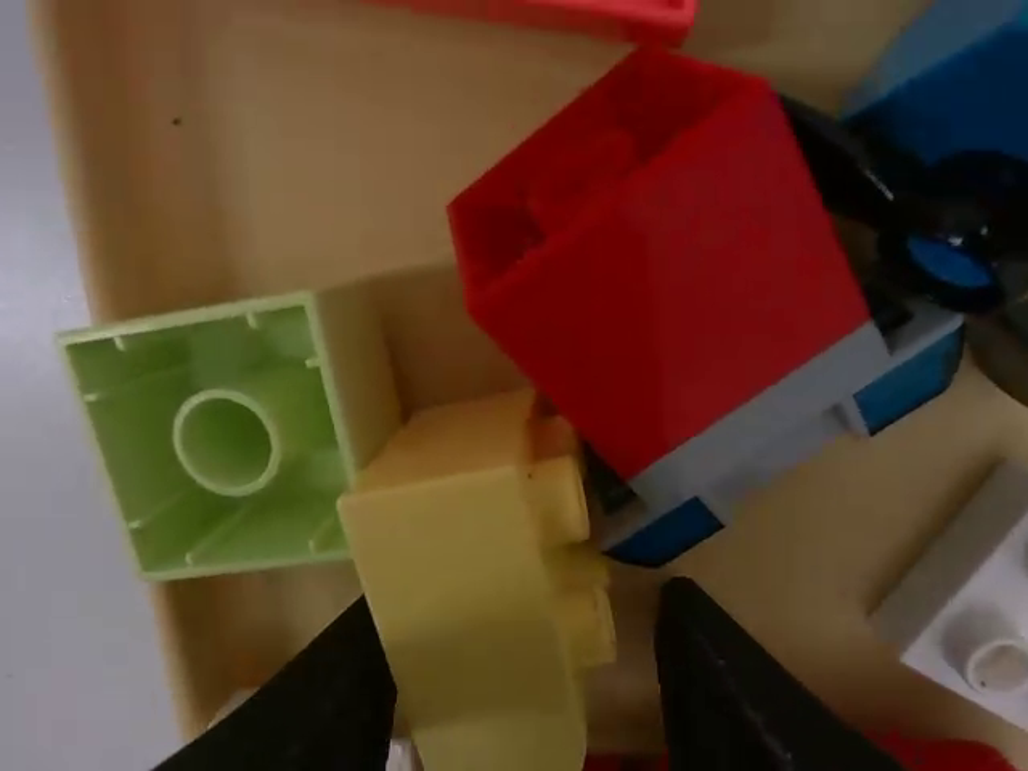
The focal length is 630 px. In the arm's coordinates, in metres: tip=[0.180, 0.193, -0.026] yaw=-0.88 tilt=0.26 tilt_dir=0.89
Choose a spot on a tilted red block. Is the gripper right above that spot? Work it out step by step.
Tilted red block: at (691, 272)
Spot straight below the gripper: (531, 619)
Gap right in the picture ≈ 0.016 m
Gap up in the picture ≈ 0.051 m
Picture right, in the arm's axes = (cos(yaw), sin(yaw)) = (cos(-0.88), sin(-0.88)) = (0.637, -0.771)
Picture up, in the arm's axes = (-sin(yaw), cos(yaw)) = (0.771, 0.637)
Move = gap right × picture right + gap up × picture up = 0.016 × (0.637, -0.771) + 0.051 × (0.771, 0.637) = (0.050, 0.020) m
New position = tip + move = (0.180, 0.193) + (0.050, 0.020) = (0.230, 0.213) m
Length of the move = √(0.050² + 0.020²) = 0.054 m
Lined up (within 0.02 m)? 0.054 ≥ 0.02, so no
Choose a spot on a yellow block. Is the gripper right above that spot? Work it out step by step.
Yellow block: at (465, 595)
Spot straight below the gripper: (531, 619)
Gap right in the picture ≈ -0.006 m
Gap up in the picture ≈ 0.018 m
Picture right, in the arm's axes = (cos(yaw), sin(yaw)) = (cos(-0.88), sin(-0.88)) = (0.637, -0.771)
Picture up, in the arm's axes = (-sin(yaw), cos(yaw)) = (0.771, 0.637)
Move = gap right × picture right + gap up × picture up = -0.006 × (0.637, -0.771) + 0.018 × (0.771, 0.637) = (0.010, 0.016) m
New position = tip + move = (0.180, 0.193) + (0.010, 0.016) = (0.190, 0.209) m
Length of the move = √(0.010² + 0.016²) = 0.019 m
Lined up (within 0.02 m)? 0.019 < 0.02, so yes
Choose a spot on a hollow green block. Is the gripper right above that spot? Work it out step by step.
Hollow green block: at (227, 444)
Spot straight below the gripper: (531, 619)
Gap right in the picture ≈ -0.039 m
Gap up in the picture ≈ 0.030 m
Picture right, in the arm's axes = (cos(yaw), sin(yaw)) = (cos(-0.88), sin(-0.88)) = (0.637, -0.771)
Picture up, in the arm's axes = (-sin(yaw), cos(yaw)) = (0.771, 0.637)
Move = gap right × picture right + gap up × picture up = -0.039 × (0.637, -0.771) + 0.030 × (0.771, 0.637) = (-0.002, 0.049) m
New position = tip + move = (0.180, 0.193) + (-0.002, 0.049) = (0.178, 0.242) m
Length of the move = √((-0.002)² + 0.049²) = 0.049 m
Lined up (within 0.02 m)? 0.049 ≥ 0.02, so no
